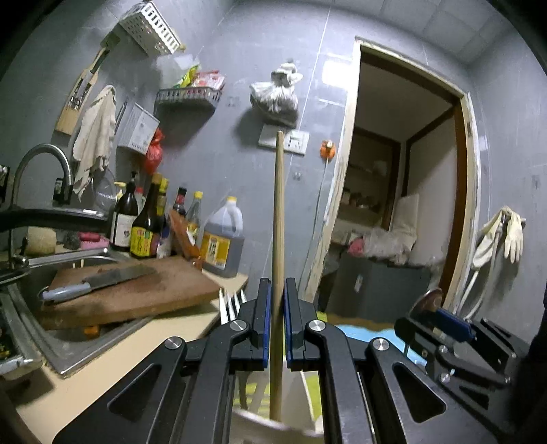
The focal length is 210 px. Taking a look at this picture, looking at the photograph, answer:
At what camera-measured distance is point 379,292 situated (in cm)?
104.3

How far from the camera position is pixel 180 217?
0.616 meters

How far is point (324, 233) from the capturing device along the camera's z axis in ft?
2.349

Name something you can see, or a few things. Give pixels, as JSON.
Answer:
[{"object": "wooden chopstick", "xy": [278, 239]}]

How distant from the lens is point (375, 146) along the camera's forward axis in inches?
75.20

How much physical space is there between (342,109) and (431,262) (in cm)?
106.5

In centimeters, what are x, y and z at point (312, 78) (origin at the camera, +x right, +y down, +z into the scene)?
(15.5, -62.7, 68.8)

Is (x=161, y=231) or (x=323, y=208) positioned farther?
(x=323, y=208)

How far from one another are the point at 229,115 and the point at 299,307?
2.658 ft

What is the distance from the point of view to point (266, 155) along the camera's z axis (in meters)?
0.711

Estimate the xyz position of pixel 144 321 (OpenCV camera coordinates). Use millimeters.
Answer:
(-211, 148, 269)

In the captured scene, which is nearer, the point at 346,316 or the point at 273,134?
the point at 273,134

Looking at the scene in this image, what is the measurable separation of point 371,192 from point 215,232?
1.795 metres

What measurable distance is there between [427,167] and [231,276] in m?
1.681

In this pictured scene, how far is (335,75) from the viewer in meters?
0.682

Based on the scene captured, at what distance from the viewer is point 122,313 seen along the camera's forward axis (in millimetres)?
247

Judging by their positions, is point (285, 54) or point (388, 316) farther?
point (388, 316)

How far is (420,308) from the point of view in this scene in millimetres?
127
